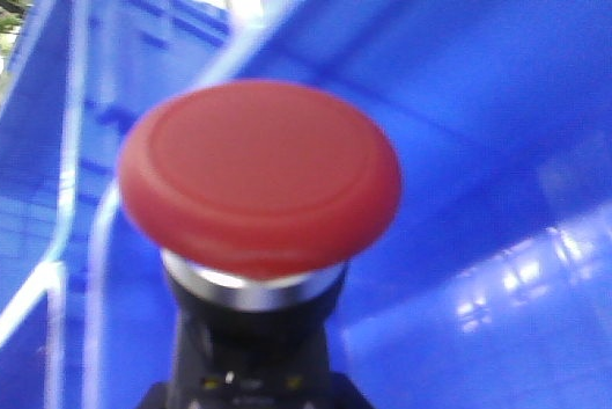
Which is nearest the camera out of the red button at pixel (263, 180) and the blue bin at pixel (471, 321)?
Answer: The red button
